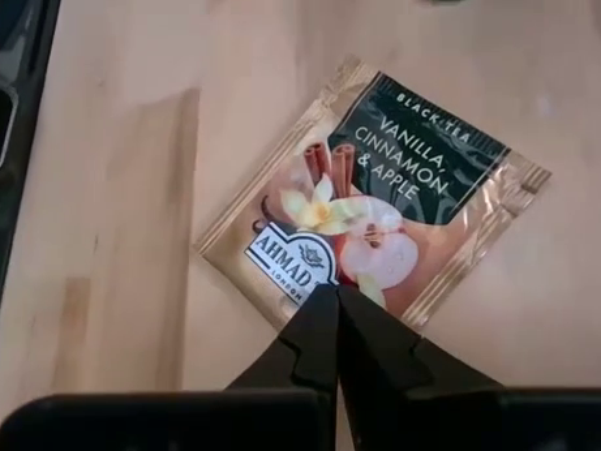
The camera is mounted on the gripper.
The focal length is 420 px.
> Need depth of the point at 269,369 from the camera.
6.3 cm.
> What's nearer the camera in this picture, the point at 175,403 or the point at 559,381?
The point at 175,403.
> Quick one: depth of the point at 273,361?
6.6 cm.
> Verify: the point at 317,344 has smaller depth from the camera than the point at 179,430.
Nope.
